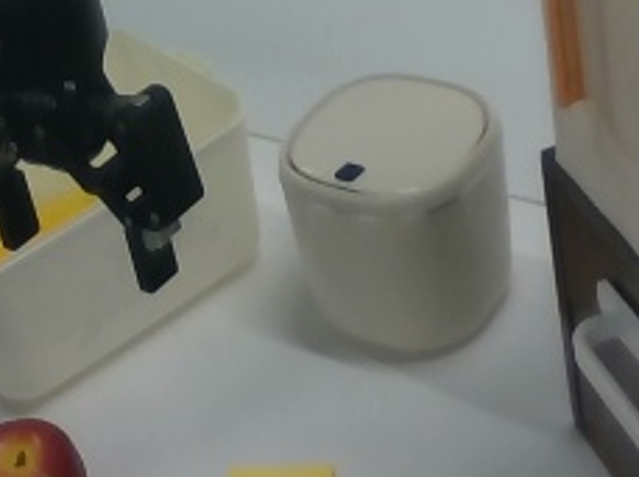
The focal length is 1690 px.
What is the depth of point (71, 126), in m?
0.759
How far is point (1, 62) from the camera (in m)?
0.732
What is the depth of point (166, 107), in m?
0.743
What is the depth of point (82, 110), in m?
0.749
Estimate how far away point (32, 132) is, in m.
0.767
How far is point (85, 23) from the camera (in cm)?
74.2
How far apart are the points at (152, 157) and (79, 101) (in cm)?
4.2
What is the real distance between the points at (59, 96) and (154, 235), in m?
0.078
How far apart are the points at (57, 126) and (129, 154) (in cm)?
4.2
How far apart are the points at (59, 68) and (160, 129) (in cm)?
5.1
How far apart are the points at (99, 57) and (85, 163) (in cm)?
4.9
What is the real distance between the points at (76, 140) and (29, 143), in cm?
3.4
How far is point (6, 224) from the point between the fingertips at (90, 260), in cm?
4.8
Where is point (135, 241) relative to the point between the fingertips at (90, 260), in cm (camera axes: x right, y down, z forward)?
2.2, -1.4, -5.2
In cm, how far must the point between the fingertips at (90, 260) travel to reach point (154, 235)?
6.5
